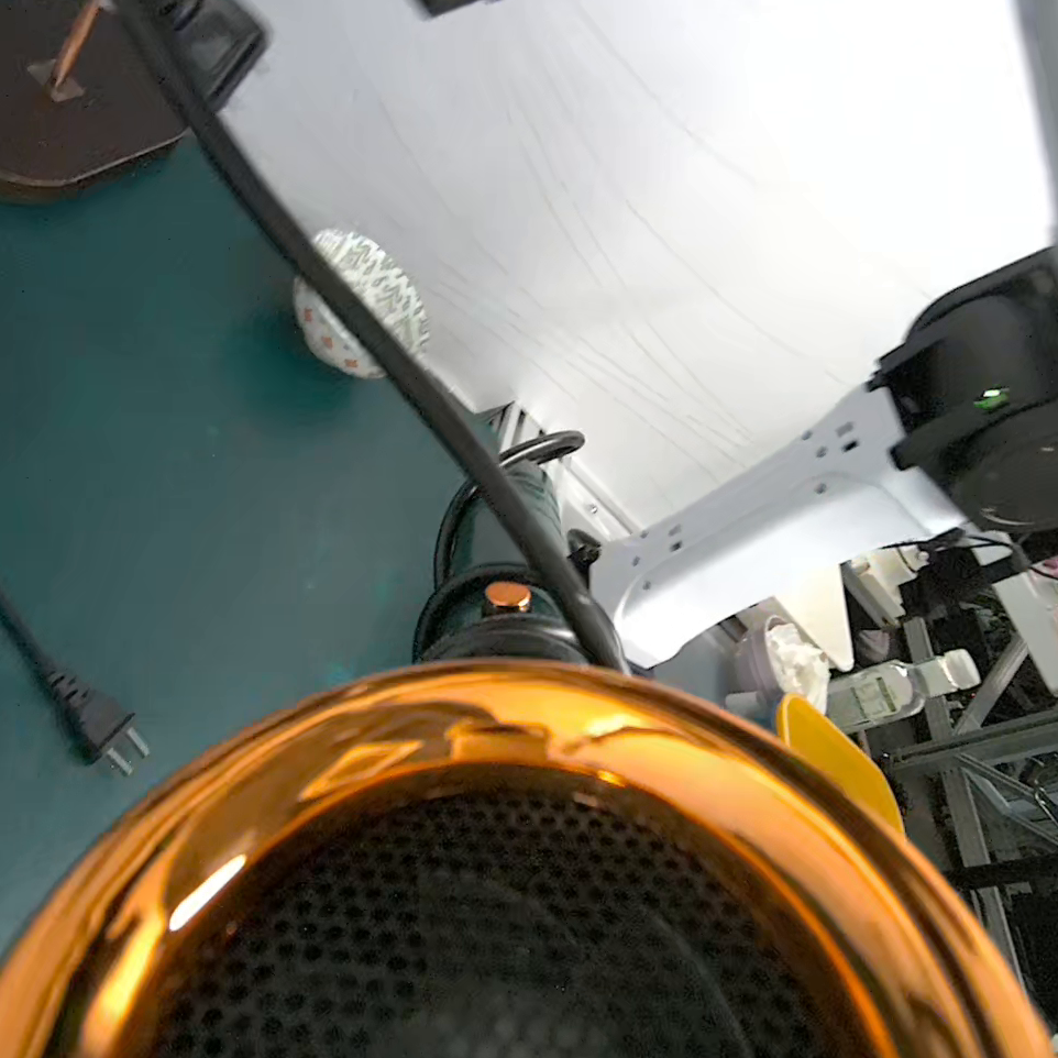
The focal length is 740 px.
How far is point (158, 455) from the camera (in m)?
0.45
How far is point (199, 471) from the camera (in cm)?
46.2
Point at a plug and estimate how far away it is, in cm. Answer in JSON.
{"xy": [101, 724], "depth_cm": 35.4}
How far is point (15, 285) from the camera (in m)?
0.43
